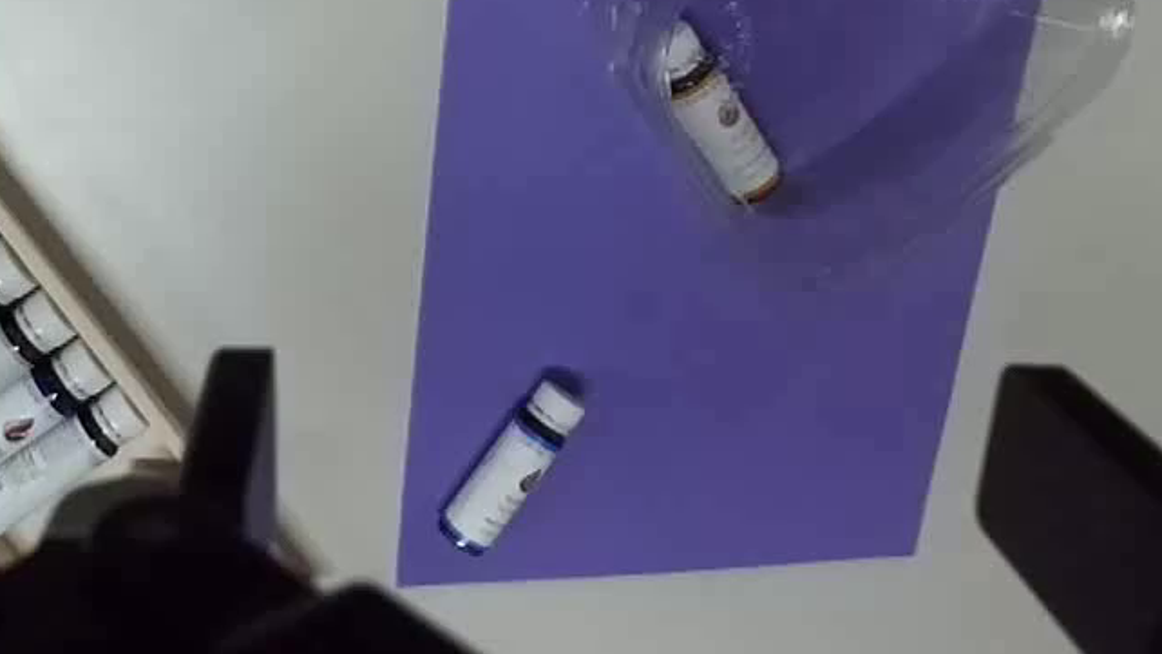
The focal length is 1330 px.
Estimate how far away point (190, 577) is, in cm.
10.8
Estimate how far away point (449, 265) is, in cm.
54.2
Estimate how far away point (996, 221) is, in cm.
60.0
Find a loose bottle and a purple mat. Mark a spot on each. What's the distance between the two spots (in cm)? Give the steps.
Loose bottle: at (511, 466), depth ≈ 55.2 cm
Purple mat: at (654, 392), depth ≈ 58.5 cm
Difference across the image ≈ 7.1 cm
Depth difference = 58.5 - 55.2 = 3.3 cm
Distance = sqrt(difference across the image^2 + depth difference^2) = sqrt(7.1^2 + 3.3^2) = 7.8 cm
